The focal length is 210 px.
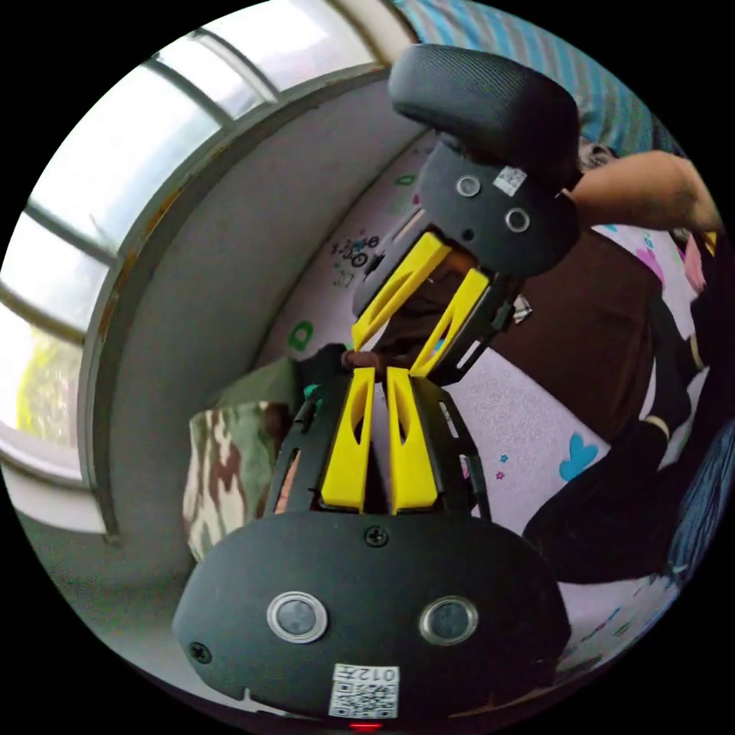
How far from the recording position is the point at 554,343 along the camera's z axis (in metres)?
0.348
